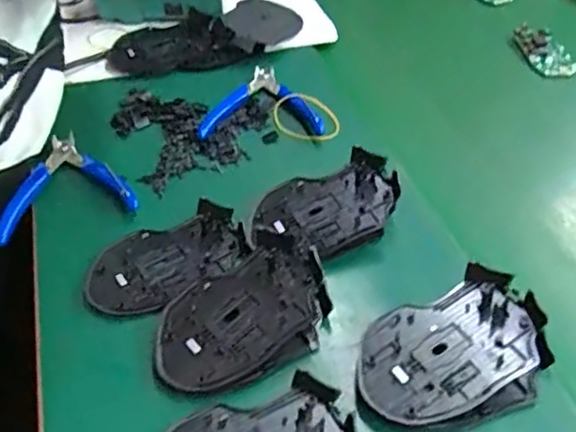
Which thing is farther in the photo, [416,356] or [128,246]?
[128,246]

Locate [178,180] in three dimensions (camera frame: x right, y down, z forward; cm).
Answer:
(-9.1, -3.0, 51.0)

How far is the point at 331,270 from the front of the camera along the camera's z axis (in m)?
0.438

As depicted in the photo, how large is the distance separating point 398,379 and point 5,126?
1.195 feet

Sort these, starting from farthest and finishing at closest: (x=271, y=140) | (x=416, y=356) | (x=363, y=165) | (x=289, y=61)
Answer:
(x=289, y=61)
(x=271, y=140)
(x=363, y=165)
(x=416, y=356)

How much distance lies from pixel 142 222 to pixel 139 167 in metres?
0.069

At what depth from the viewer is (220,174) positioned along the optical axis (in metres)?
0.512

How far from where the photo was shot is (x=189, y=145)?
53.6 centimetres

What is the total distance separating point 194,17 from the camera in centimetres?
66.3

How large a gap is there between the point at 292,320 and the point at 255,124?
236 mm

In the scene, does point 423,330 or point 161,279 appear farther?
point 161,279

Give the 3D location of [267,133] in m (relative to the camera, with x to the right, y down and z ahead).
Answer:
(-0.018, -0.074, 0.553)

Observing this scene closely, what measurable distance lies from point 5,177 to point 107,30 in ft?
0.806

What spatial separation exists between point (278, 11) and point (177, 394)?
46.8cm

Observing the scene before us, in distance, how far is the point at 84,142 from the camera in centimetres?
54.7

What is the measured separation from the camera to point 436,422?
345 millimetres

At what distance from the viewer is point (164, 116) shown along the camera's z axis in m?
0.567

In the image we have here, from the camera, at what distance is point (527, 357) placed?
14.27 inches

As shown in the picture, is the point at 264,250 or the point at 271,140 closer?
the point at 264,250

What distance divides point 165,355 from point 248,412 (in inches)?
2.49

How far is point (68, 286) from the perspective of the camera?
1.414ft

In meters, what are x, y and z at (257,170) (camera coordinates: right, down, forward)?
(-0.026, -0.038, 0.516)

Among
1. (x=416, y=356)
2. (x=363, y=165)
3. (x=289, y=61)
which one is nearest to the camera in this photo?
(x=416, y=356)
